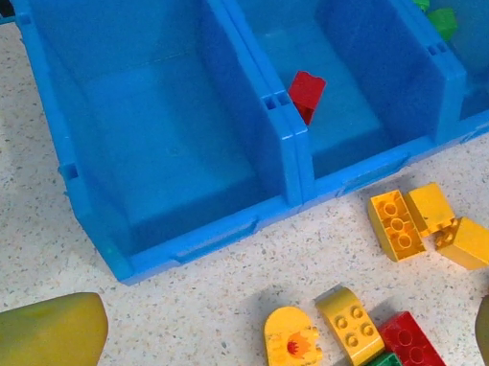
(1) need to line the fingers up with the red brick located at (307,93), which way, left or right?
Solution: Right.
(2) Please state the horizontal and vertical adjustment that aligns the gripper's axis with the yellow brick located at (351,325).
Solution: It's 52 mm to the right and 179 mm down.
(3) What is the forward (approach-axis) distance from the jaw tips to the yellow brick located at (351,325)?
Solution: It's 155 mm.
